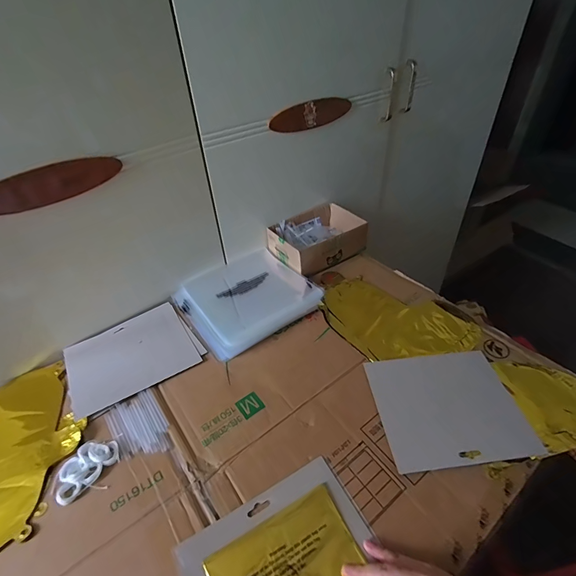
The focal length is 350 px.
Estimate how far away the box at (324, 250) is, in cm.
77.4
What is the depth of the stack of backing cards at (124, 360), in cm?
58.9
